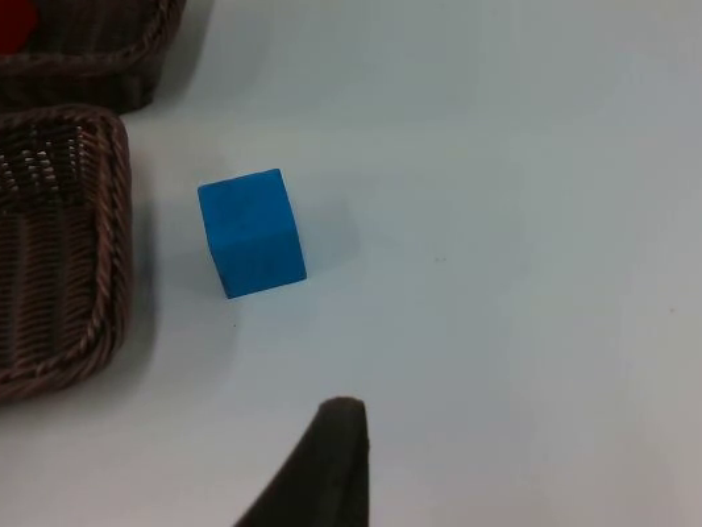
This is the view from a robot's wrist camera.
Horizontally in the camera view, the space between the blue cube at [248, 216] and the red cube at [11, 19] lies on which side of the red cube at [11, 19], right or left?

Right

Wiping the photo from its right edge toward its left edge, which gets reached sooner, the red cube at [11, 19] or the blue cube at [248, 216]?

The blue cube

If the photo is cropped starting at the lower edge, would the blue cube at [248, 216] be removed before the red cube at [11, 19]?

Yes

